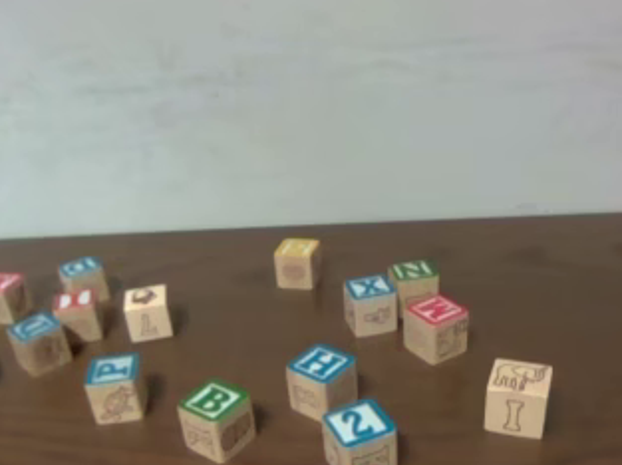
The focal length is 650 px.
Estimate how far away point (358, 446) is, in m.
0.309
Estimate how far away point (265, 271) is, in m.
0.547
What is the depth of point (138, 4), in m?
0.542
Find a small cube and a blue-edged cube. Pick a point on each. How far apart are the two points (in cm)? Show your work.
Small cube: pixel (517, 386), depth ≈ 33.3 cm
Blue-edged cube: pixel (324, 368), depth ≈ 36.2 cm
Offset across the image ≈ 9.8 cm
Depth offset = 36.2 − 33.3 = 2.9 cm
Straight-line distance = √(offset across the image² + depth offset²) = √(9.8² + 2.9²) = 10.2 cm
